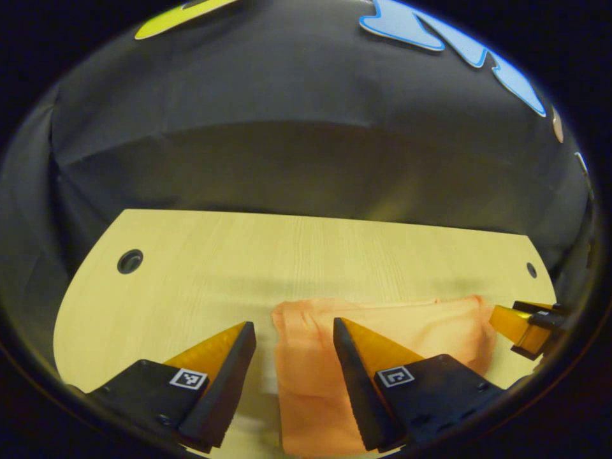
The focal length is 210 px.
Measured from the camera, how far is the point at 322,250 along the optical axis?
11.90 inches

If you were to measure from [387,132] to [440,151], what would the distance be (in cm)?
9.2

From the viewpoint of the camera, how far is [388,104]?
19.5 centimetres

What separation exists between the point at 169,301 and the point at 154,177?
238mm

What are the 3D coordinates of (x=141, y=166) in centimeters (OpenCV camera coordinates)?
(-28.6, -13.0, 25.5)

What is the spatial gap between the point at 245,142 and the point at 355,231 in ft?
0.757

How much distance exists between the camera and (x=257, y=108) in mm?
210

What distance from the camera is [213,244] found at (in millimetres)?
301

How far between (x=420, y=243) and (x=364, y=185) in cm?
15.6

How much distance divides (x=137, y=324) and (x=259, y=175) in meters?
0.313

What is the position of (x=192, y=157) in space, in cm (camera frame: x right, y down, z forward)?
(-16.8, -12.4, 25.5)

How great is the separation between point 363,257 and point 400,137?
20.3 centimetres

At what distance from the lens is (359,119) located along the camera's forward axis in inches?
8.47

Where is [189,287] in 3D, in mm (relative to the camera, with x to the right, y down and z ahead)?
(-163, 93, 242)

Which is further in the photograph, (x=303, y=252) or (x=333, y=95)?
(x=303, y=252)

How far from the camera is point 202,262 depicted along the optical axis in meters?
0.274

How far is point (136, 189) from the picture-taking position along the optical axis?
0.948 ft

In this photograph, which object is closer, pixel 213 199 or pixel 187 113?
pixel 187 113

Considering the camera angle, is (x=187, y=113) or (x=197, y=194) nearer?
(x=187, y=113)

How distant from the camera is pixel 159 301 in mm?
218

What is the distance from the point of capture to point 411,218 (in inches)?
12.55
